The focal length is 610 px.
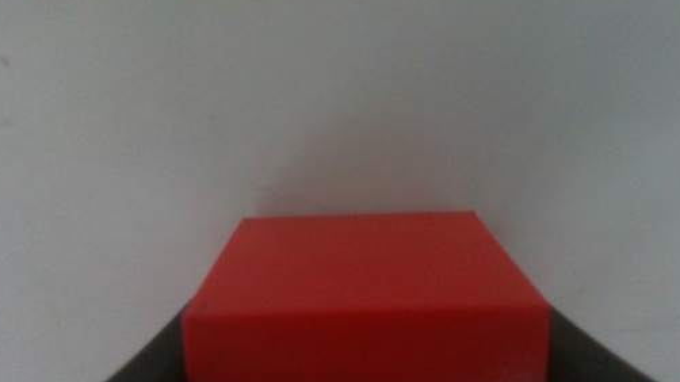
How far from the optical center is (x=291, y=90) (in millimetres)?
130

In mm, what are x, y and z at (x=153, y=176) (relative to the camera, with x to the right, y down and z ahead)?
(-39, -3, 131)

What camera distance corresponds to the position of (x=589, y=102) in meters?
0.14

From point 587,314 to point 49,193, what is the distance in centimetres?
12.4

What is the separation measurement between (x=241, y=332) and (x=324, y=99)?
0.06 metres

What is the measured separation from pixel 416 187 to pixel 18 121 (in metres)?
0.09

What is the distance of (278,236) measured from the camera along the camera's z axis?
121mm

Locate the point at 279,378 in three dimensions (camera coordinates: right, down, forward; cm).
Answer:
(-0.9, 2.7, 8.8)

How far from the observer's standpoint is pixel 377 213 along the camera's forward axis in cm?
13.7

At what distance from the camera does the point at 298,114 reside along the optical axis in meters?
0.13

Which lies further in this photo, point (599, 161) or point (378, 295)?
point (599, 161)

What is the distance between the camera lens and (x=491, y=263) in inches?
4.25

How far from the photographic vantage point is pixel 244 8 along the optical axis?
0.13 meters

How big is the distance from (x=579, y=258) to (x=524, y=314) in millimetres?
61

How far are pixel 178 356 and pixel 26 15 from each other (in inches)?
3.05

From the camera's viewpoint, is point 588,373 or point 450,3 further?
point 450,3

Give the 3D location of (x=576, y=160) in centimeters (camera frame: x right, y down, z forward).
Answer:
(5.4, -0.7, 14.1)

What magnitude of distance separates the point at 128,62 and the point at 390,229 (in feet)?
0.21

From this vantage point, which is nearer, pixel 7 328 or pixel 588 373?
pixel 588 373

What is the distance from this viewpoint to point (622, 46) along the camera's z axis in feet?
0.45

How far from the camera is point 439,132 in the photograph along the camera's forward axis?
136 millimetres
